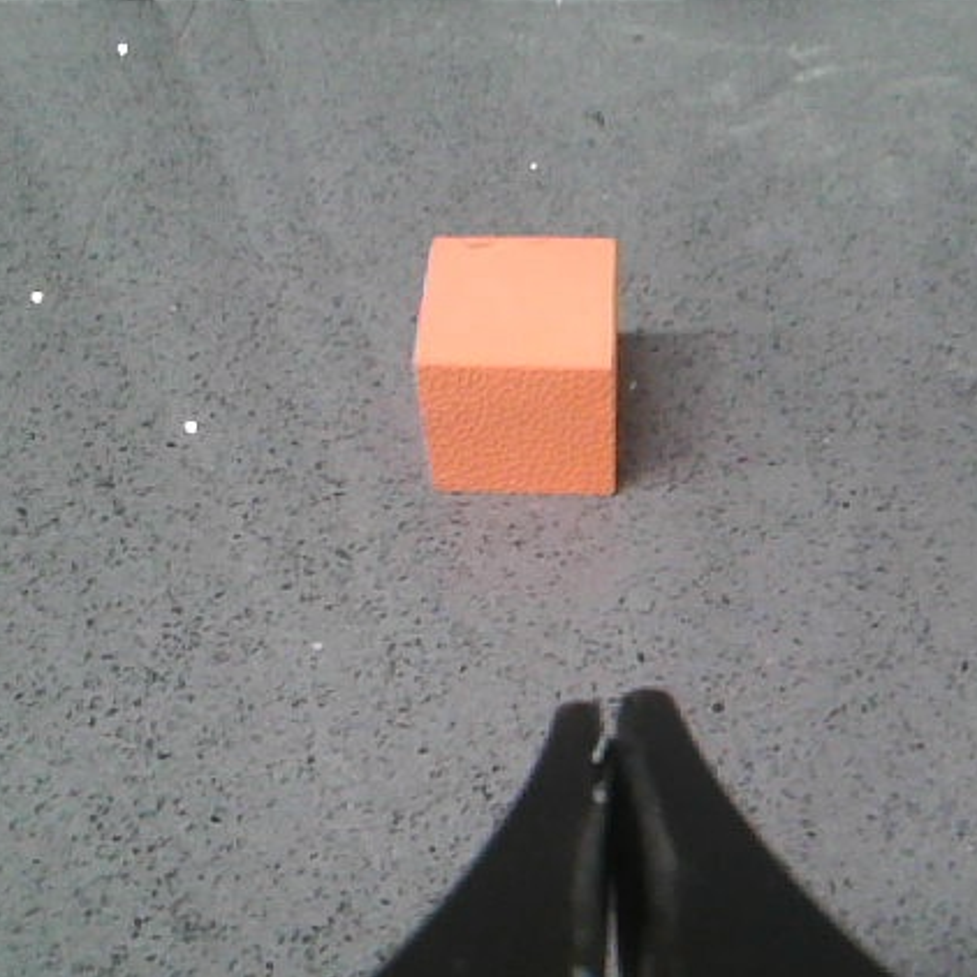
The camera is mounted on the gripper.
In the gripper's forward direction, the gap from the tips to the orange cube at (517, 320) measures 237 mm.
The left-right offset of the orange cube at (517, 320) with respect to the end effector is 33 mm to the left.
